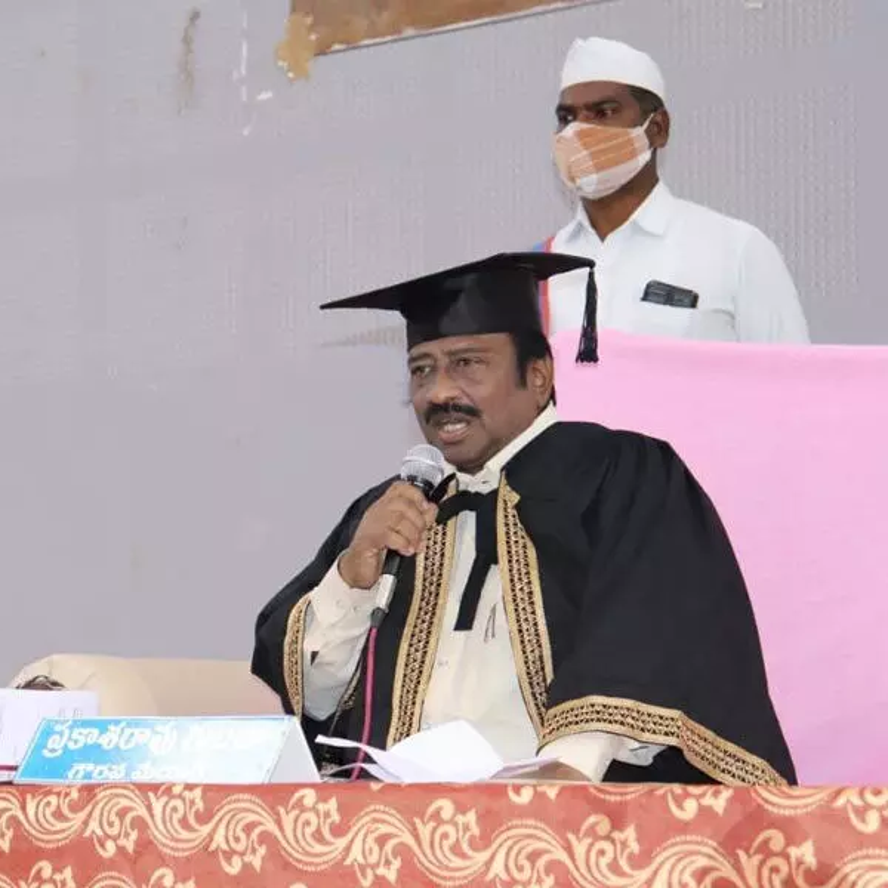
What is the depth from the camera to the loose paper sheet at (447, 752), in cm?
397.9
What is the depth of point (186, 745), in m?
3.760
